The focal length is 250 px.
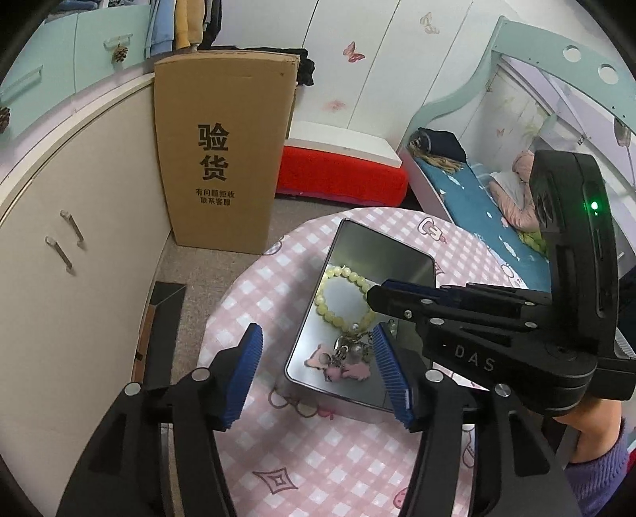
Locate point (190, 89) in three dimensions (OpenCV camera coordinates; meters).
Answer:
(-0.375, -0.513, 0.498)

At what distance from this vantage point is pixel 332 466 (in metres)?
0.145

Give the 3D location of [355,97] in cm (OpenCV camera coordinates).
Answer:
(21.2, -99.1, 118.1)

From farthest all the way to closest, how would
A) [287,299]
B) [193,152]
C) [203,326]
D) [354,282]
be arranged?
1. [203,326]
2. [193,152]
3. [354,282]
4. [287,299]

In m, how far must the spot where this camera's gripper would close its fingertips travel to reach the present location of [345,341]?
0.088

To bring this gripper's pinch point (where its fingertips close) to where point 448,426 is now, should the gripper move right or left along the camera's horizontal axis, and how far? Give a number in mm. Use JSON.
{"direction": "right", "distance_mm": 37}

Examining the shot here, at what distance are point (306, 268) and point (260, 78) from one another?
0.597 metres

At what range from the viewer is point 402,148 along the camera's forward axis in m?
1.427

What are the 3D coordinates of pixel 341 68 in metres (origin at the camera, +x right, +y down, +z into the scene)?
(0.121, -1.093, 1.032)

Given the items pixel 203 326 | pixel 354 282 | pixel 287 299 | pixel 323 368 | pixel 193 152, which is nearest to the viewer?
pixel 323 368

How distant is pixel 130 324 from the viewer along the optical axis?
2.059ft

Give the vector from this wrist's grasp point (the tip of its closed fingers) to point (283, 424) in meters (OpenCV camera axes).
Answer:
(-0.028, 0.086, 0.029)

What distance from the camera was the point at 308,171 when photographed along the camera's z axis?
1193 mm

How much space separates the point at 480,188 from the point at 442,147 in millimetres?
416

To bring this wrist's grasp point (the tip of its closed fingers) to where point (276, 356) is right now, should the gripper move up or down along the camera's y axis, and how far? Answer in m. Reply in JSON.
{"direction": "down", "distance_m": 0.040}

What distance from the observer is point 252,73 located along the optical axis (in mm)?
496

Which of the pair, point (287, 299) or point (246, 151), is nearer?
point (287, 299)

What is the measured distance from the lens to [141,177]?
23.79 inches

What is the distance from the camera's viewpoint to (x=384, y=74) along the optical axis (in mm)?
1055

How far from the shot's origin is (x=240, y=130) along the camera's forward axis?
64.9 centimetres

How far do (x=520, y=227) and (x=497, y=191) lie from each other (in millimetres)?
297

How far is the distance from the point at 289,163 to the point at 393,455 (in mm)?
1209

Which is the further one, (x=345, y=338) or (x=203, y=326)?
(x=203, y=326)

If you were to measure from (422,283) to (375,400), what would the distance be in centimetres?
11.4

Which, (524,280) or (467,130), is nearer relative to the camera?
(524,280)

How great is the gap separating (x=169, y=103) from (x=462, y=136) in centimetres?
175.1

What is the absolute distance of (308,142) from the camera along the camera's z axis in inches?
43.89
